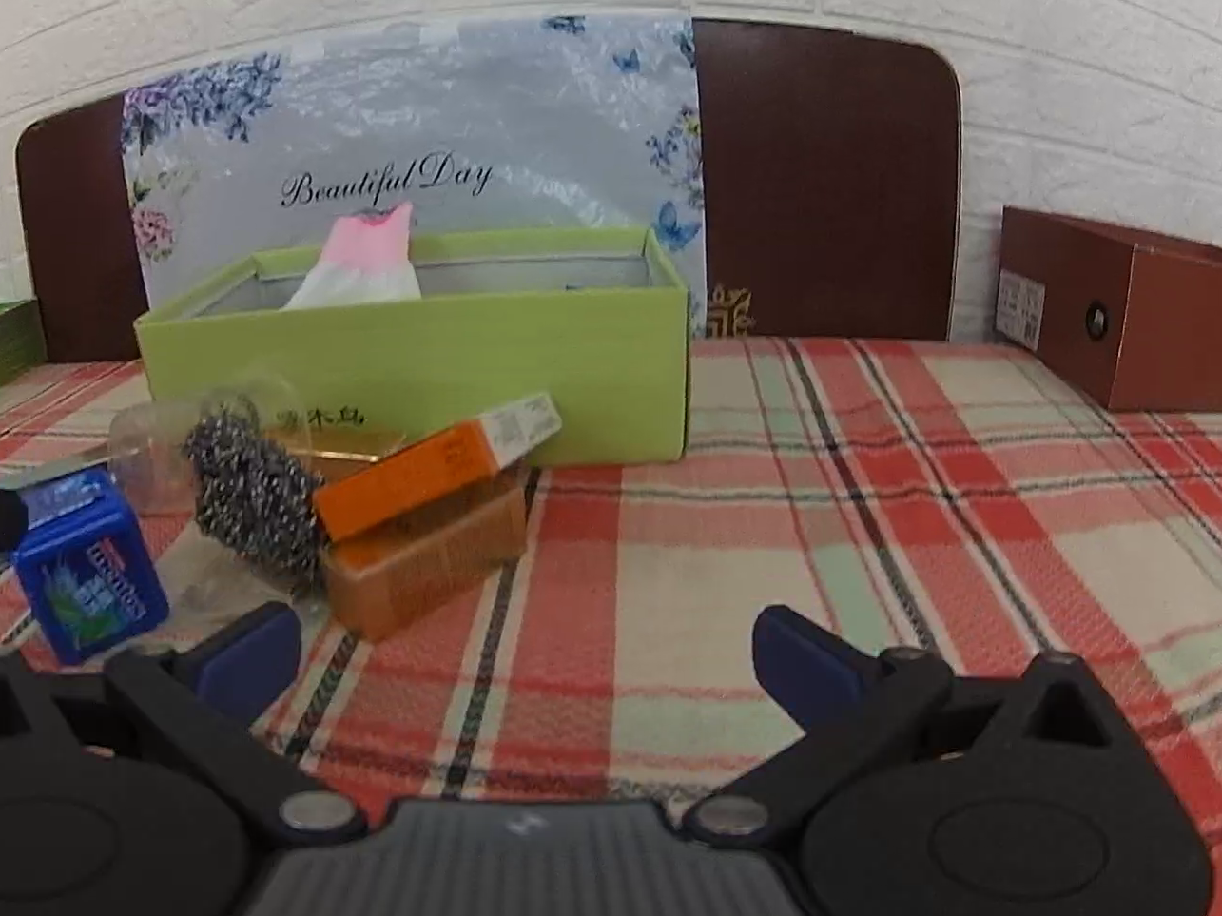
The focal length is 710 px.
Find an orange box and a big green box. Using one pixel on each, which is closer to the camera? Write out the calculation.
Orange box: at (466, 452), depth: about 21.6 cm
Big green box: at (577, 315), depth: about 30.2 cm
Compare the depths: 21.6 < 30.2
Closer to the camera: orange box
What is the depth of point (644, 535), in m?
0.28
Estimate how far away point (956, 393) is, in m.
0.38
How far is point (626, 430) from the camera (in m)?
0.33
